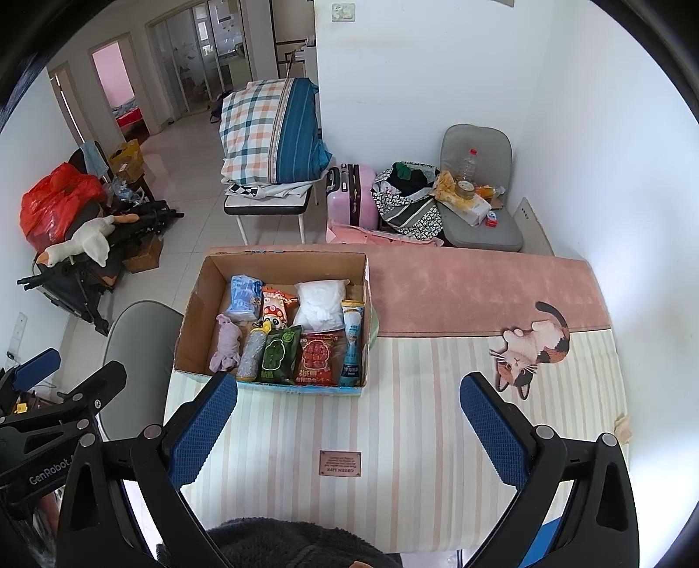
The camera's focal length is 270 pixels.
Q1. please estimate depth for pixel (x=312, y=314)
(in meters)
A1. I'd say 0.485 meters.

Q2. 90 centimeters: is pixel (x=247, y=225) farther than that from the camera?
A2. yes

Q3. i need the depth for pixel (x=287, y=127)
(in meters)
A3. Somewhere near 1.003 meters.

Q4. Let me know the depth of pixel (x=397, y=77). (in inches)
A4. Approximately 31.9 inches.

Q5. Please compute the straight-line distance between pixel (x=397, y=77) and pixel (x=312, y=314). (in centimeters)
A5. They're about 101.9 centimeters apart.

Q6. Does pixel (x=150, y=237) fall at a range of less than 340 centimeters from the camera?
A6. yes

